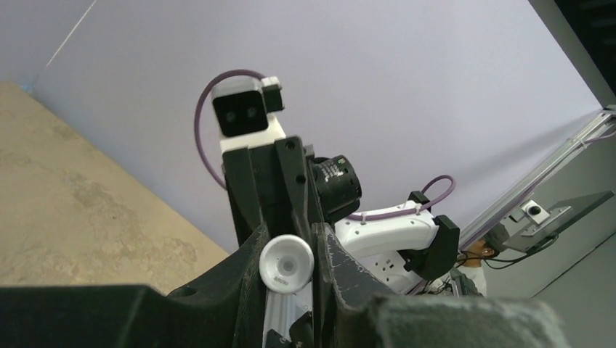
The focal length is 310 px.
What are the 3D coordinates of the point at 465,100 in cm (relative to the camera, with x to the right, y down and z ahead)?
(36.8, -18.5, 75.0)

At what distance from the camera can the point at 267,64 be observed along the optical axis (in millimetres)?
723

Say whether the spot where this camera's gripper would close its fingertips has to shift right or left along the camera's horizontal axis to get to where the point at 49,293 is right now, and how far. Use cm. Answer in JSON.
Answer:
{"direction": "left", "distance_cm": 2.1}

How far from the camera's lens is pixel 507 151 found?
0.79m

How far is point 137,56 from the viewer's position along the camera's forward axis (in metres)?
0.71

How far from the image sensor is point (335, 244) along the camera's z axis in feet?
0.36

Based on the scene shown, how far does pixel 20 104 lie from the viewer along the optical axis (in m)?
0.63

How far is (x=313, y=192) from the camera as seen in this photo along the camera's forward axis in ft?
0.82

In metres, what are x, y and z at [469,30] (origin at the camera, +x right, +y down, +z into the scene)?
(0.358, -0.334, 0.706)

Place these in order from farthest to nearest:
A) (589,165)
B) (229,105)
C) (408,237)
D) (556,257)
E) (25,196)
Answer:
(556,257)
(589,165)
(25,196)
(408,237)
(229,105)

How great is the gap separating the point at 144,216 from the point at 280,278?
660 mm

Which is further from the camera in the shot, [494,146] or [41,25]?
[494,146]

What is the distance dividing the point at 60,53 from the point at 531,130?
1143 mm

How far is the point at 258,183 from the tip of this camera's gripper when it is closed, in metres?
0.12

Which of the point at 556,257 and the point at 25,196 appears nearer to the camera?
the point at 25,196

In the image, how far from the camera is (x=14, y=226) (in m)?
0.44

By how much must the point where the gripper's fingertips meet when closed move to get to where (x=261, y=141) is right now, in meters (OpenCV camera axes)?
(-0.037, -0.056, 0.129)

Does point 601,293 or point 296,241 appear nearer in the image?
point 296,241

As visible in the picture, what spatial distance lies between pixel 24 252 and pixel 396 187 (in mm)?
727

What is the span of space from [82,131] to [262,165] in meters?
0.72

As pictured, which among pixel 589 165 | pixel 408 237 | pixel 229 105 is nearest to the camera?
pixel 229 105

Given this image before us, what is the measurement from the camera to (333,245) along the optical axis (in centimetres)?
11.1

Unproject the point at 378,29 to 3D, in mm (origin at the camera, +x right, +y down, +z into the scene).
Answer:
(149, -334, 703)

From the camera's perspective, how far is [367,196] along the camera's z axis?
81.0 centimetres

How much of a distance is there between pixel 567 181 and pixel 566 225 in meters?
2.30

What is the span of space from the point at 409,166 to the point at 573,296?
2.90 meters

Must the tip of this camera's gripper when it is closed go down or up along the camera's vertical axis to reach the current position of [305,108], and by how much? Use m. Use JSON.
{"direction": "up", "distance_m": 0.188}
